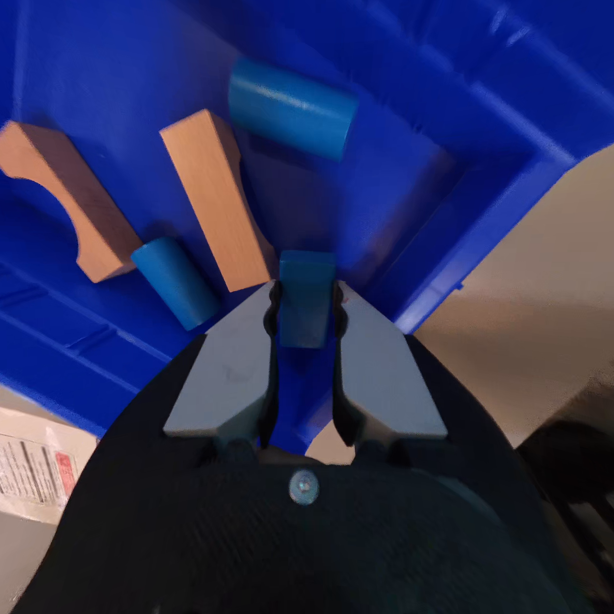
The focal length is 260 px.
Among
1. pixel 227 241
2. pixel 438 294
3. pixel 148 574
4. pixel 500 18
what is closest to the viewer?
pixel 148 574

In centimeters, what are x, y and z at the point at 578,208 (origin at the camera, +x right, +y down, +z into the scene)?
(15.6, -5.6, 14.8)

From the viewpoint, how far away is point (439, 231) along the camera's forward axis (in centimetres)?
13.9

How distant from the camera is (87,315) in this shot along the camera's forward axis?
0.157 meters

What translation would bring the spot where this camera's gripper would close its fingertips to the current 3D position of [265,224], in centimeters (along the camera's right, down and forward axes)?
(-2.7, -4.1, 2.1)

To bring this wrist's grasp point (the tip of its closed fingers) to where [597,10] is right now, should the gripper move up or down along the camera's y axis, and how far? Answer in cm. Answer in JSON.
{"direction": "up", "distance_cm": 5.3}

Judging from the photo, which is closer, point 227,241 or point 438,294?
point 438,294

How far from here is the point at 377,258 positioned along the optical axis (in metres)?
0.172

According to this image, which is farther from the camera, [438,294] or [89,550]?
[438,294]

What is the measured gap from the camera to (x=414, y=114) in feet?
0.433

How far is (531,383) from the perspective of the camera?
191 millimetres

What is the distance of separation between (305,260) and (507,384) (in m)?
0.183

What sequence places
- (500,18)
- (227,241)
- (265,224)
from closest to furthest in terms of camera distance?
(500,18) → (227,241) → (265,224)

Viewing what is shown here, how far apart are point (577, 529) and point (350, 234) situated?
2.661ft

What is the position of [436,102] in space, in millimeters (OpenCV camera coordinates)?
(57, -91, 114)

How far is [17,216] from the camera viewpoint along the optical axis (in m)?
0.182

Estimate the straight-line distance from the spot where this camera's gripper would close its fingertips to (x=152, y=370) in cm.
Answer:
10.6

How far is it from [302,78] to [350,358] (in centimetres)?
13.0

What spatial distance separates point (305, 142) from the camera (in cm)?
12.9

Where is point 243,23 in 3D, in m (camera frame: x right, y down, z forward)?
(-0.033, -0.150, 0.136)

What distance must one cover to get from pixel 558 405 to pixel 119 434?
27.2cm

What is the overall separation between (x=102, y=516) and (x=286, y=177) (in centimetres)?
16.7

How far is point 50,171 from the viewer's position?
15.0 cm

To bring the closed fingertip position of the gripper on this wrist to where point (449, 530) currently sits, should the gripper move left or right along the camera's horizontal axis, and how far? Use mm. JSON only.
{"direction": "right", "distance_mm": 25}

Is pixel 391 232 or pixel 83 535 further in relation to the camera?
pixel 391 232

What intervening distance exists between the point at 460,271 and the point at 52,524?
604 mm

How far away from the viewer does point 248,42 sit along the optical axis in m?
0.139
